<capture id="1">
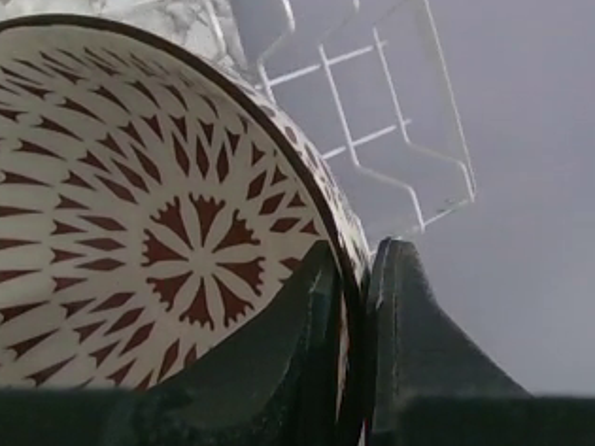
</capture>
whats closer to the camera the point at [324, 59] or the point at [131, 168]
the point at [131, 168]
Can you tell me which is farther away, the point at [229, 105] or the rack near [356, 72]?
the rack near [356, 72]
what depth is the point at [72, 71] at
6.2 inches
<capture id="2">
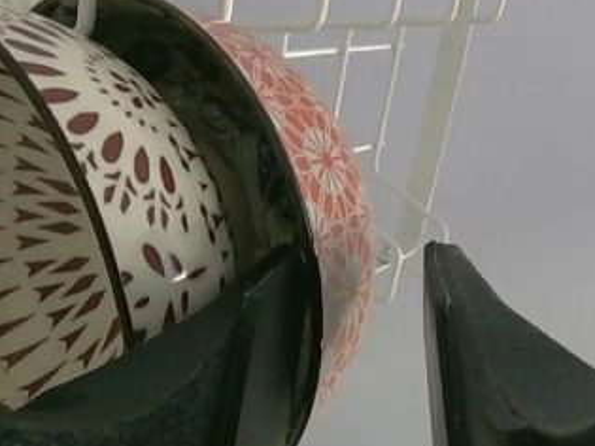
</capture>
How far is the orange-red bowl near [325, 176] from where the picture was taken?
5.5 inches
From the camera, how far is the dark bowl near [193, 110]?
5.5 inches
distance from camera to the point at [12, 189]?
7.5 inches
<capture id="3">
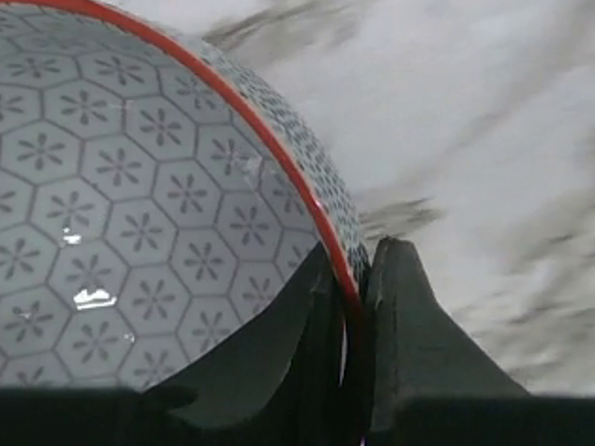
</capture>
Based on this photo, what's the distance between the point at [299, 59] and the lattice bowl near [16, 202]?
5.3 inches
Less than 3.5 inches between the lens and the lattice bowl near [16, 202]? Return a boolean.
false
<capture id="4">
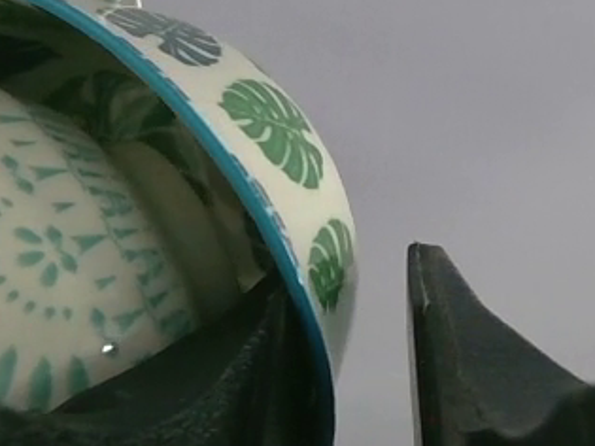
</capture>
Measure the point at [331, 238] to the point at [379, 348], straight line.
17.3 inches
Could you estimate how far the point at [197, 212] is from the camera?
4.9 inches
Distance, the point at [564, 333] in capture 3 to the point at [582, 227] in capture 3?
1.9 inches
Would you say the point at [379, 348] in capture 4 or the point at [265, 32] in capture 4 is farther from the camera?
the point at [379, 348] in capture 4
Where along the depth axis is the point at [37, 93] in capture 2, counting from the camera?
4.4 inches
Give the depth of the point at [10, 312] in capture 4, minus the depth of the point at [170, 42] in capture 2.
-2.0 inches
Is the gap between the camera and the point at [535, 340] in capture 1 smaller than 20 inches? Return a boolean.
false
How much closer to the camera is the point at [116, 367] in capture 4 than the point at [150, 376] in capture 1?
3.5 inches
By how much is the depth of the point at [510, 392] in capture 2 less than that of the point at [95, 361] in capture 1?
4.6 inches
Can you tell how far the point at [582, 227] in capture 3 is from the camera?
12.7 inches
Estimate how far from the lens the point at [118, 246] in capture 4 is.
4.2 inches
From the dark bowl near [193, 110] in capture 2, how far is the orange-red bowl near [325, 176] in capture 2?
1.1 inches
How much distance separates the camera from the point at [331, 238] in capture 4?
5.1 inches
